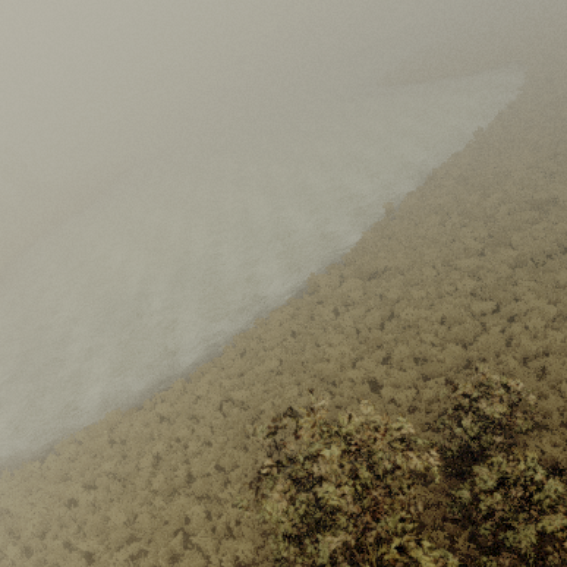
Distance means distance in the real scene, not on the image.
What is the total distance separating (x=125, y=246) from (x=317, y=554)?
32.5m

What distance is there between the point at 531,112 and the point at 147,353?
2867cm

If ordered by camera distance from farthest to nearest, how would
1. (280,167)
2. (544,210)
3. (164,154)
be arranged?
(164,154) > (280,167) > (544,210)

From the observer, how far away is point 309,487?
899 centimetres

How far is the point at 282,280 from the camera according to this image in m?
24.2

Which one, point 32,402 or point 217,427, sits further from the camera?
point 32,402

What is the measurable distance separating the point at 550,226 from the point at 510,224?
1.46 m

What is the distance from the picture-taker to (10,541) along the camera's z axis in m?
13.7

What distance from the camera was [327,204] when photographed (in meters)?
31.6

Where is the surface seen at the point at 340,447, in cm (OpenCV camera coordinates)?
(105, 310, 880)

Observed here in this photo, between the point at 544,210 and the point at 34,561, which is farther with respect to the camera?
the point at 544,210

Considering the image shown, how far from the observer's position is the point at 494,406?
34.4ft

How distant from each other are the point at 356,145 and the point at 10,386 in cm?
3204

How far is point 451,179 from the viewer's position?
27165 millimetres

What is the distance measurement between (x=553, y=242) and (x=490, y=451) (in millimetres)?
12121

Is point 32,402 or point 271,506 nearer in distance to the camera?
point 271,506

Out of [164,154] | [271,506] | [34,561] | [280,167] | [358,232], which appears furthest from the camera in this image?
[164,154]
